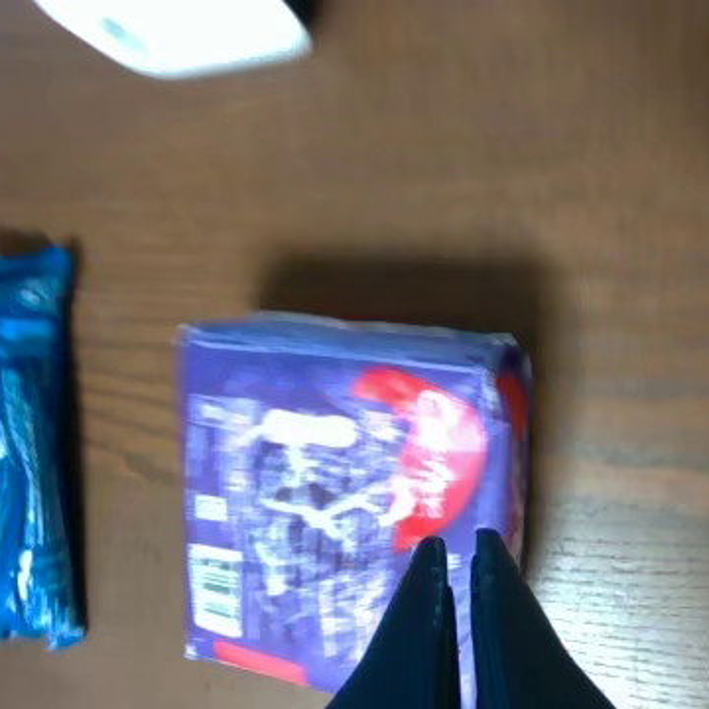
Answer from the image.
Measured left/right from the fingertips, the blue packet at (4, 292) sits 20 centimetres to the left.
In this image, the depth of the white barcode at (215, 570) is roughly 22 centimetres.
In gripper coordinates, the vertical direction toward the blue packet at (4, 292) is down.
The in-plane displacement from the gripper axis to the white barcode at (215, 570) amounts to 8 centimetres to the left and 9 centimetres down.
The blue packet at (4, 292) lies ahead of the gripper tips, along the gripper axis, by 20 centimetres.
